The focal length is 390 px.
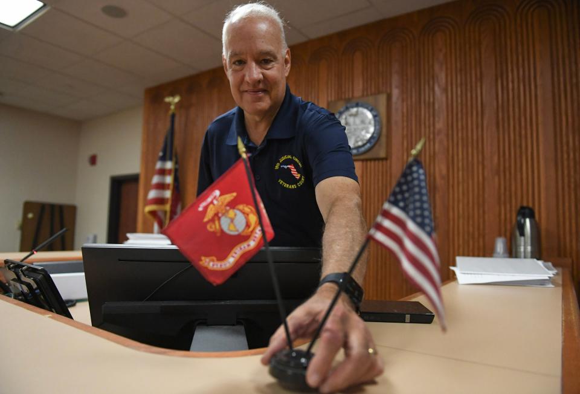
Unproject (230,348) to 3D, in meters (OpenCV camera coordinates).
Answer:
(-0.12, 0.30, 0.78)

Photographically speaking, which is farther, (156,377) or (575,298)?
(575,298)

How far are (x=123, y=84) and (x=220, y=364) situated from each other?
5.19 meters

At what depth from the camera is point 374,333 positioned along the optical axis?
0.76 meters

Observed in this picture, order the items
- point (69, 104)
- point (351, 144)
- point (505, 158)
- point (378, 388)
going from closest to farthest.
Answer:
1. point (378, 388)
2. point (505, 158)
3. point (351, 144)
4. point (69, 104)

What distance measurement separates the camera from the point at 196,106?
4617 millimetres

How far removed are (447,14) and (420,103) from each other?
2.36 ft

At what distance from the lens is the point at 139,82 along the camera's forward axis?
4953 millimetres

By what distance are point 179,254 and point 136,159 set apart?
5.51 meters

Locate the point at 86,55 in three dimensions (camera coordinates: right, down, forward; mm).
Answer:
(-2197, -1526, 4172)

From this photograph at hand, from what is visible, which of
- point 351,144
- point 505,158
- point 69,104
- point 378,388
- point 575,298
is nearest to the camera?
point 378,388

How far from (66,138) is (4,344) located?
7.02 m

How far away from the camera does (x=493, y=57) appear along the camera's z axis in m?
2.92

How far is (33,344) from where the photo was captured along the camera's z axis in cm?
66

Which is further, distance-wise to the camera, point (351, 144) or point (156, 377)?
point (351, 144)

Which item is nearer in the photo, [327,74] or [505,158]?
[505,158]

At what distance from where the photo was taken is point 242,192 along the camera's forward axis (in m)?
0.61

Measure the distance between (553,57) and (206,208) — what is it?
306 centimetres

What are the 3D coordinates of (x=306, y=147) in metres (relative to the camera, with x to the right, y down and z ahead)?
(0.05, -0.17, 1.31)

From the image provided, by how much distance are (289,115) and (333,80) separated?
2.41 meters

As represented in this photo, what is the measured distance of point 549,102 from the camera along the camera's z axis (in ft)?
8.89

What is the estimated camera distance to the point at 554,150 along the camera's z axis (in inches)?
105

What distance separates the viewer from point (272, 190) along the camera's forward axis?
137 cm
